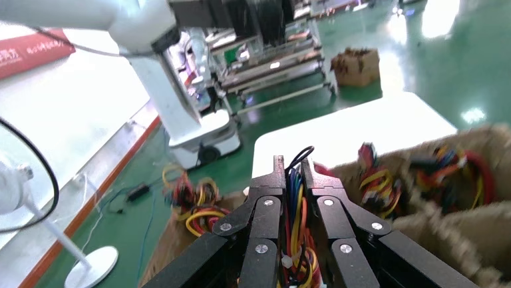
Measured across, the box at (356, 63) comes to 1.6 ft.
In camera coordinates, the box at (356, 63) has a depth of 9.8 ft.
